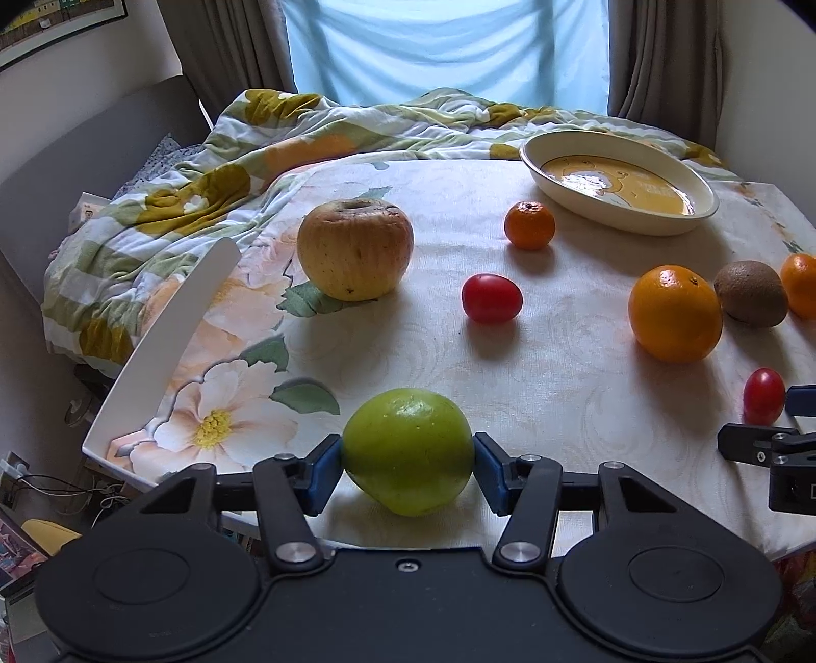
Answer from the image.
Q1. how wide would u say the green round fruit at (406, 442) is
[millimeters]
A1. 46 millimeters, roughly.

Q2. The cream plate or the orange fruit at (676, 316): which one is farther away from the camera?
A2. the cream plate

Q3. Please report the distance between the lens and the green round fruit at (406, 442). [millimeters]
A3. It's 119 millimeters away.

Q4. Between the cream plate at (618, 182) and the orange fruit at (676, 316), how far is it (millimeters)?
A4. Looks like 225 millimeters.

